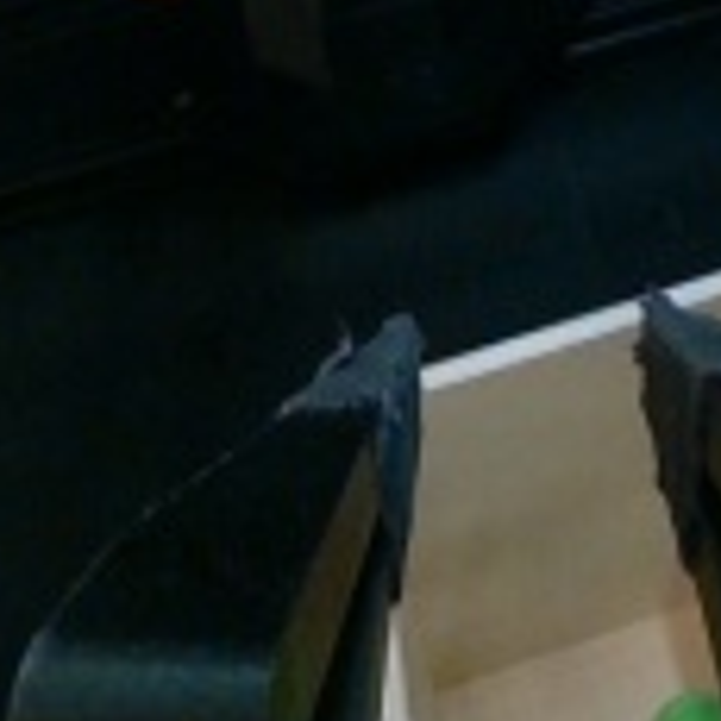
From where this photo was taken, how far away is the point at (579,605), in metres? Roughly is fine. 0.28 m.
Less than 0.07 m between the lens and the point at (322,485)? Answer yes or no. No.
